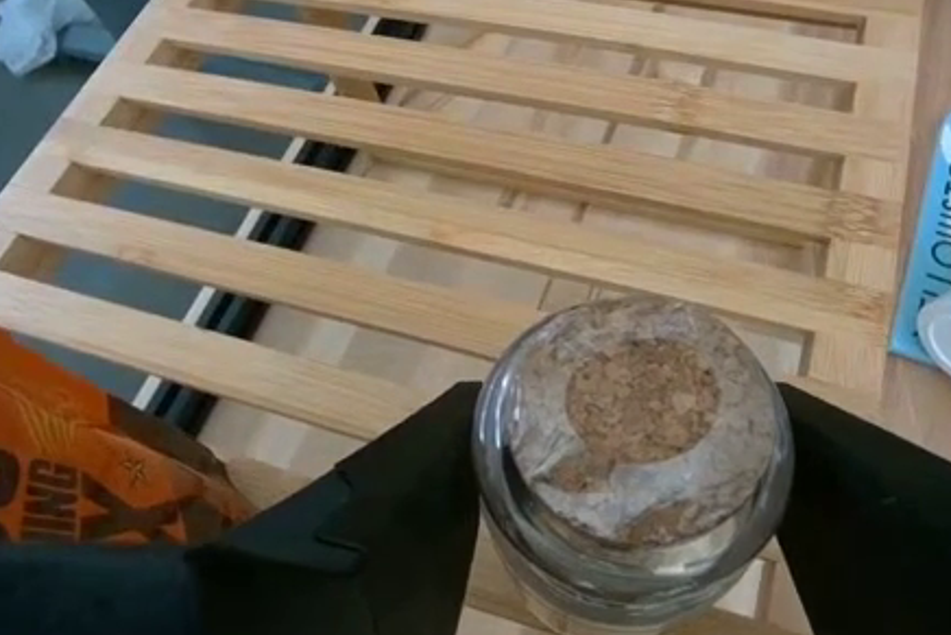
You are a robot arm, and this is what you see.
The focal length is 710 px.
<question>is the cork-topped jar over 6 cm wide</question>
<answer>no</answer>
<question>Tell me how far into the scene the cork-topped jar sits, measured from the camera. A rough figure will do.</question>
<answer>about 8 cm</answer>
